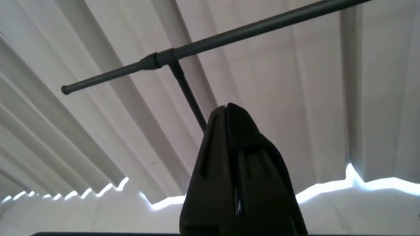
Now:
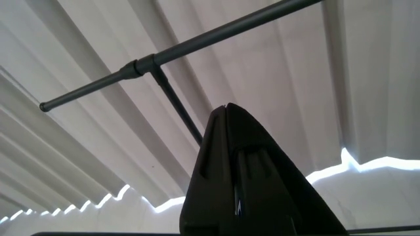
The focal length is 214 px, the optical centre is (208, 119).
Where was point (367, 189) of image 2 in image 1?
[370, 206]
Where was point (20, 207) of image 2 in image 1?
[22, 188]
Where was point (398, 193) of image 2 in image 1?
[402, 214]
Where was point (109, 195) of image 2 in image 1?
[110, 184]
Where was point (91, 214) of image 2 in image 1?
[91, 202]
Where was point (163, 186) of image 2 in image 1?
[161, 183]
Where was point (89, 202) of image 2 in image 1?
[90, 190]
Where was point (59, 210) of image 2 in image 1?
[60, 195]
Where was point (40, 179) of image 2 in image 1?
[45, 163]
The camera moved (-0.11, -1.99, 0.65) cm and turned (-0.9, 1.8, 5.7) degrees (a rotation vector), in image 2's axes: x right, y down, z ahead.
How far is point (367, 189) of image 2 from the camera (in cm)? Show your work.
Same point in image 1: (370, 206)
Lens distortion: small
Corrected for the turn = (370, 206) rotated by (0.9, -1.8, -5.7) degrees = (366, 184)
Shift in y = 184 - 189 = -5 px, too small to triangulate
Depth ~ 109.2 cm
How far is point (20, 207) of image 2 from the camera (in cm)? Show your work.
Same point in image 1: (22, 188)
Lens distortion: small
Corrected for the turn = (22, 188) rotated by (0.9, -1.8, -5.7) degrees = (19, 205)
Shift in y = 205 - 207 = -2 px, too small to triangulate
Depth ~ 204.3 cm
